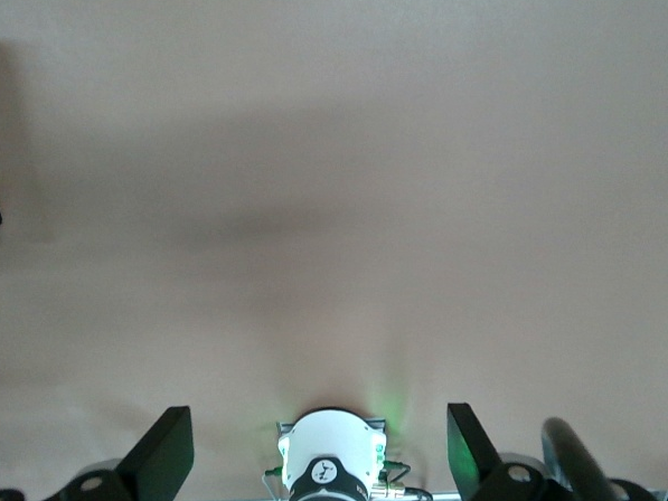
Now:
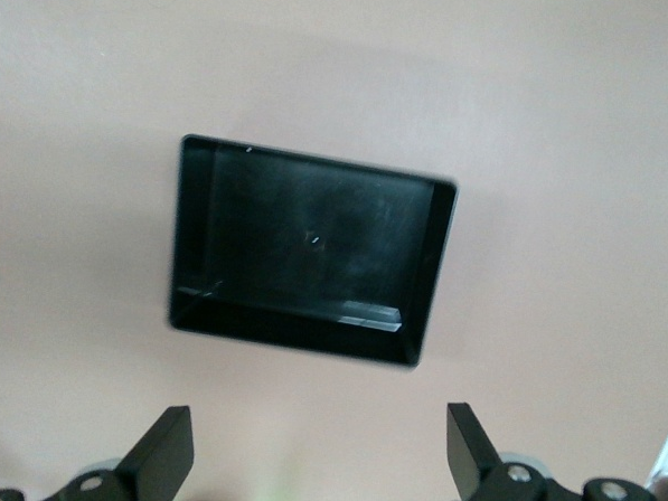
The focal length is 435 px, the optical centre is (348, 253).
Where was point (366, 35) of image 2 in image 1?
out of view
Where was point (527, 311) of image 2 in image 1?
[626, 109]
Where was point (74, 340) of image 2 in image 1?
[151, 289]
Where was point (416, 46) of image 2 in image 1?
out of view
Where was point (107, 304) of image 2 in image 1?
[168, 244]
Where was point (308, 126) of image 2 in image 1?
out of view
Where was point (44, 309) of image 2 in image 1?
[110, 267]
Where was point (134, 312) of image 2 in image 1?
[197, 243]
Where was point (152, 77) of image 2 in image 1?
out of view
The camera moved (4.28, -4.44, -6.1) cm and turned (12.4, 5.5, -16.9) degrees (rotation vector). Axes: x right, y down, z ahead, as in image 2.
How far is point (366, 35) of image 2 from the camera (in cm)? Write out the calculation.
Match in image 1: out of view, so can't triangulate
Depth by eye ~ 54.3 cm
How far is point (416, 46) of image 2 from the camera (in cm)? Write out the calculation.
Match in image 1: out of view, so can't triangulate
Depth by eye ~ 54.5 cm
